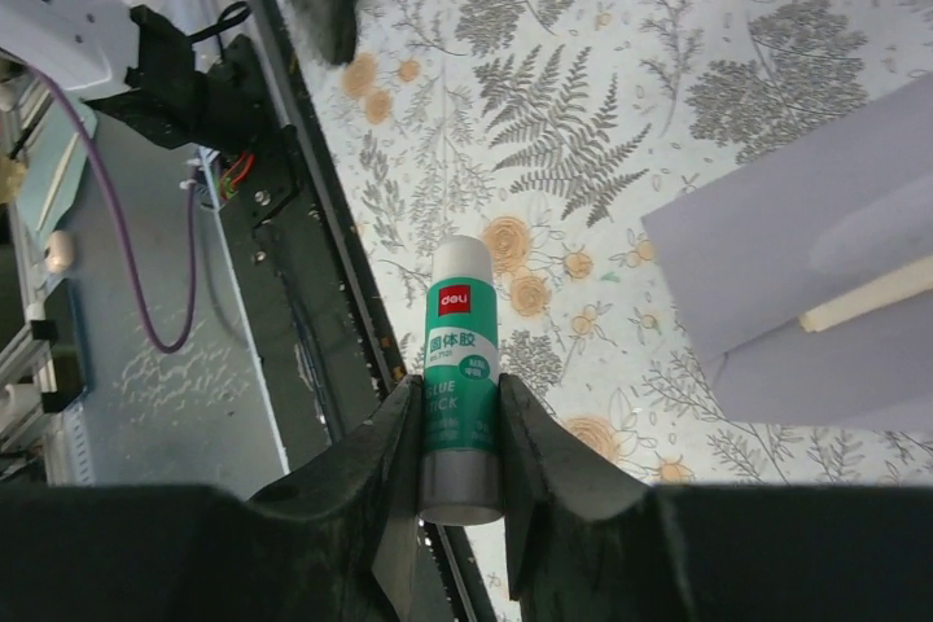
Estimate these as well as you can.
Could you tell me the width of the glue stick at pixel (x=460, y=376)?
0.7 in

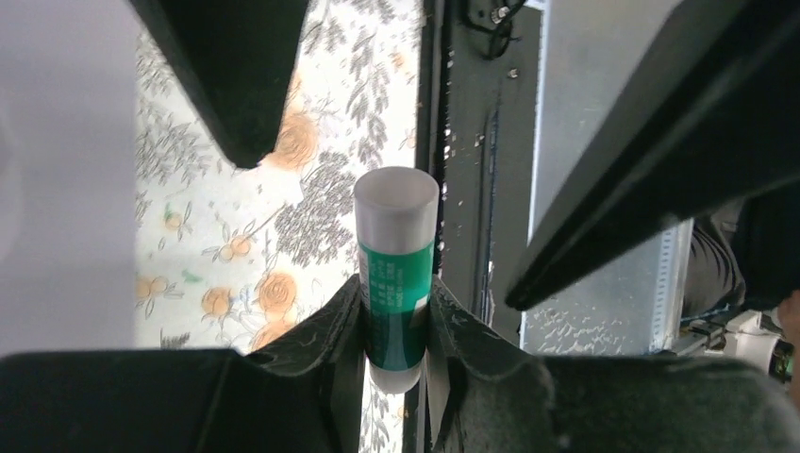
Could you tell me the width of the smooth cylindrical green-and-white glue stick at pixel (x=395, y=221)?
0.7 in

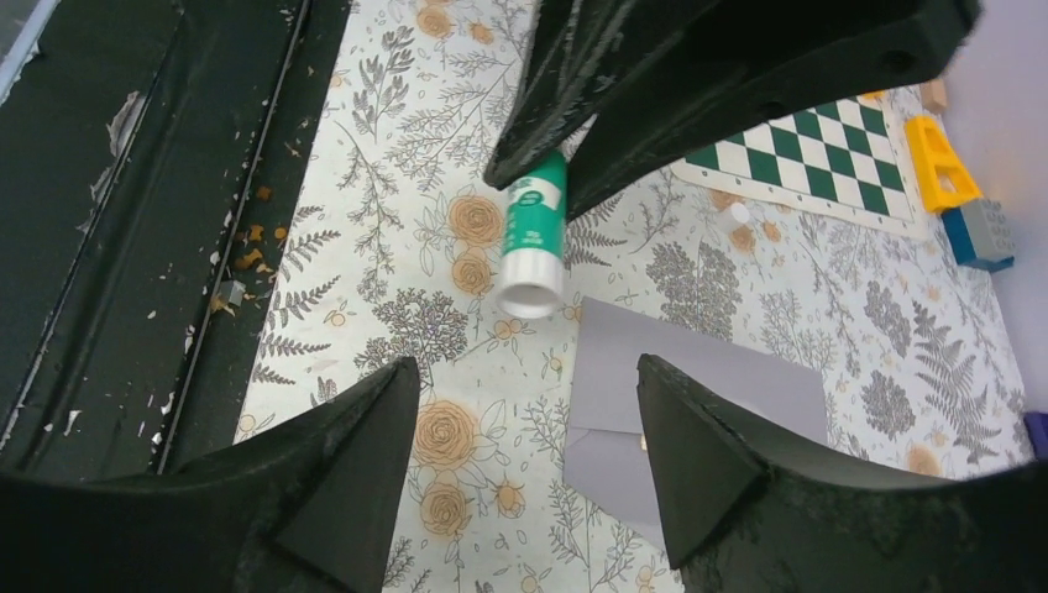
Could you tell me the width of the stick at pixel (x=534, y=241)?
0.7 in

